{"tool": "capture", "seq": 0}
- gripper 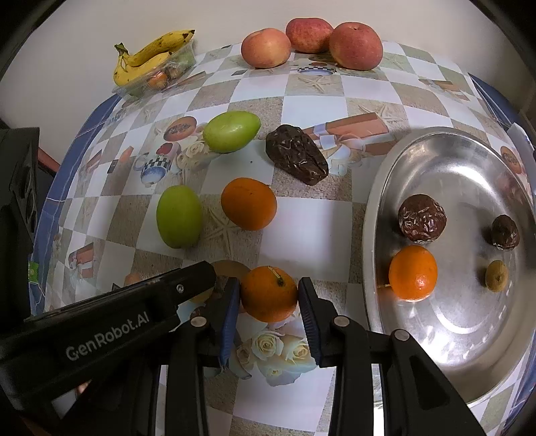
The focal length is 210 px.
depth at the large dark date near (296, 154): 14 cm
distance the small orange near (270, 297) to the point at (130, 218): 18 cm
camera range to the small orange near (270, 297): 11 cm
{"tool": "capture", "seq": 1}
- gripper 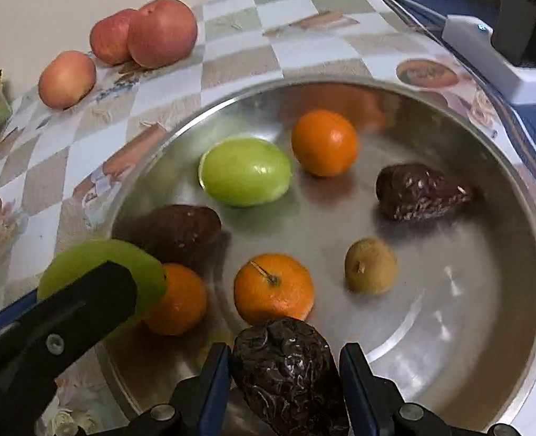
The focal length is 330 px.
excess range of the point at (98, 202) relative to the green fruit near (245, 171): 5 cm
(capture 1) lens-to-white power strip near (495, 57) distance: 20 cm
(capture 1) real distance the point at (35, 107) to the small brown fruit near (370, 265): 48 cm
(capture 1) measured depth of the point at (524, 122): 18 cm
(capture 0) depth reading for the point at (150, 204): 19 cm
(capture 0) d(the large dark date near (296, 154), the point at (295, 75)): 15 cm
